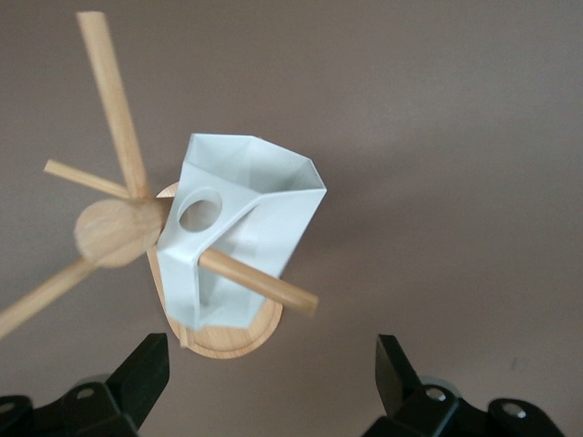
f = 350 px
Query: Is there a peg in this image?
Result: yes
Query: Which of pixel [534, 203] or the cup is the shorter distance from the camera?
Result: I'd say the cup.
